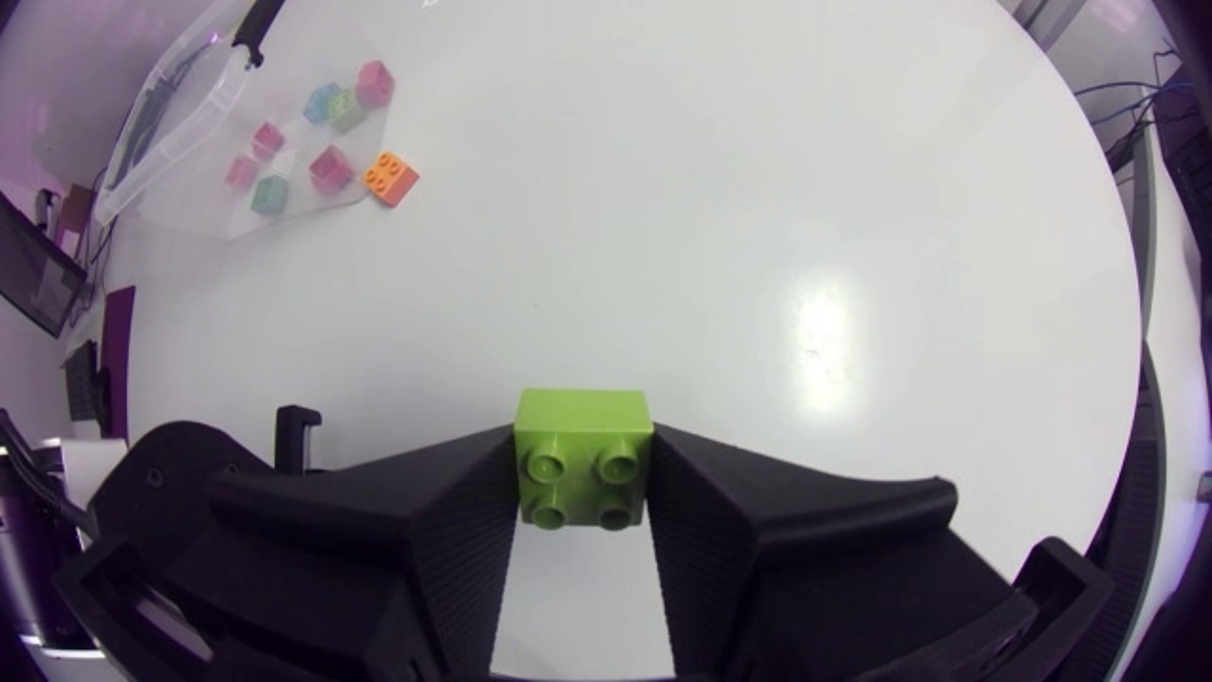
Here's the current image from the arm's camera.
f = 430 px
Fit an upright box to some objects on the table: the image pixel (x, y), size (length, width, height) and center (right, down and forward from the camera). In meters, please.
orange toy block: [391, 179]; [0.034, 0.033, 0.023]; [-0.164, -0.122, 0.285] m

